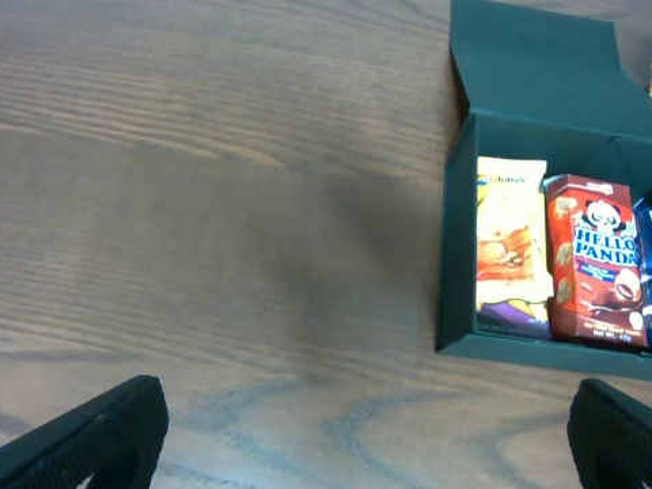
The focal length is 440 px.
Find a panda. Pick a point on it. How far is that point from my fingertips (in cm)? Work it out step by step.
Where the fingertips would meet: at (360, 401), depth ~ 9.5 cm
Panda: at (601, 218), depth ~ 36.1 cm
Ahead = object depth - fingertip depth = 36.1 - 9.5 = 26.6 cm
Right of the fingertips ~ 19.5 cm
Down from the fingertips ~ -5.6 cm
Total distance = sqrt(ahead**2 + right**2 + down**2) = sqrt(26.6**2 + 19.5**2 + (-5.6)**2) = 33.5 cm
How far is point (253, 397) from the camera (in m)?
0.327
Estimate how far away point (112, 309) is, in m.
0.341
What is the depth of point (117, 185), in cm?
38.1
